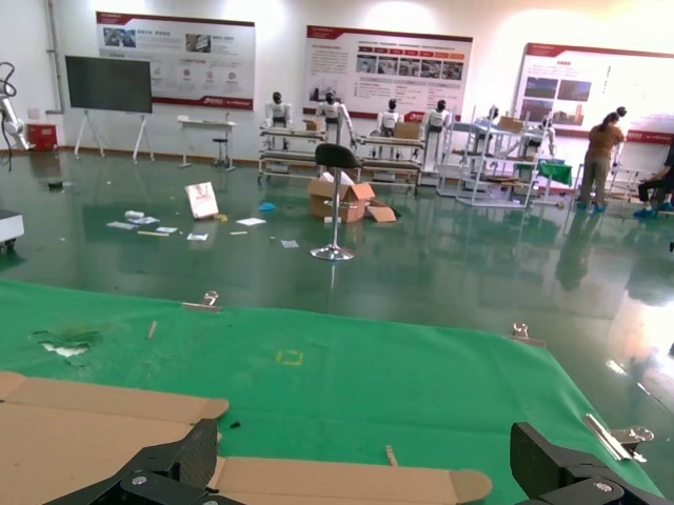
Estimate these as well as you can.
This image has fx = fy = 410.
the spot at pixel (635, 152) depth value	527 cm
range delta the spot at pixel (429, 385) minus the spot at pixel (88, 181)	-444 cm
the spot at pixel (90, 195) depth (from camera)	456 cm
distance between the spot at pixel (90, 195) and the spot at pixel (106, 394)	482 cm
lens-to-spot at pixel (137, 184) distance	514 cm
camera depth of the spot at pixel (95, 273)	278 cm
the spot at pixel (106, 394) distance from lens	52 cm
